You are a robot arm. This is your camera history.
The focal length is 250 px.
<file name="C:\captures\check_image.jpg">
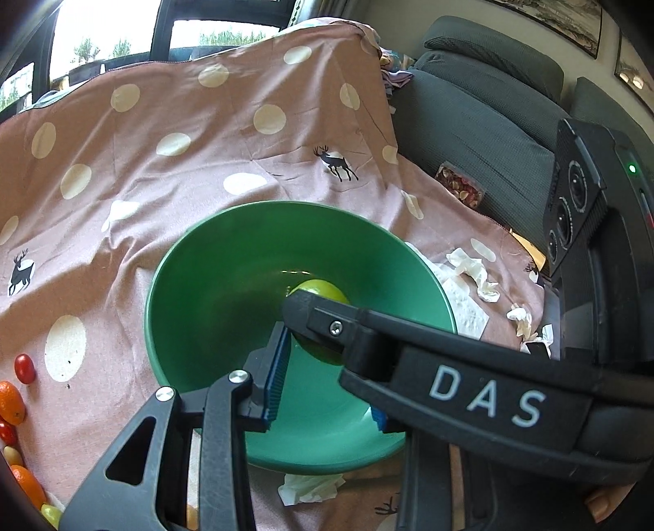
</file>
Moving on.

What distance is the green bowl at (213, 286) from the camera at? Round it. The depth is 18 cm.
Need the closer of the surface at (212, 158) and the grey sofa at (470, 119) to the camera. The surface at (212, 158) is in front.
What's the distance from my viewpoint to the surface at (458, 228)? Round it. About 47 cm from the camera.
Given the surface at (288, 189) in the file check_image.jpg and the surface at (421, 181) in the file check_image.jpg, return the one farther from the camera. The surface at (421, 181) in the file check_image.jpg lies farther out.
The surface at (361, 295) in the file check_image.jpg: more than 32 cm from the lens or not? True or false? false
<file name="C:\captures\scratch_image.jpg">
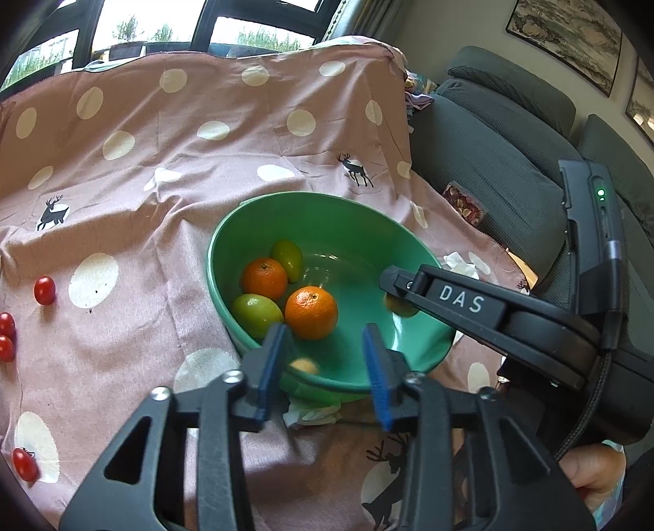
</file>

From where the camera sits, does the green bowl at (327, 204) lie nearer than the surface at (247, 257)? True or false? false
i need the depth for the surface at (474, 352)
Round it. Around 28 cm.
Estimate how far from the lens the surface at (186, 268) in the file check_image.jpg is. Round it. The camera is 16 cm from the surface at (186, 268) in the file check_image.jpg.
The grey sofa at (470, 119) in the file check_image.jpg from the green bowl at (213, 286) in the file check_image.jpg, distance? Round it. Straight line: 72 cm.
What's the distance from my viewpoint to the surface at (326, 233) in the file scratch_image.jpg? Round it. Approximately 27 cm.
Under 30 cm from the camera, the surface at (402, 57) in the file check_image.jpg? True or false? false
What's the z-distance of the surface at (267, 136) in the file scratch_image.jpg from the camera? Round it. Looks like 46 cm.
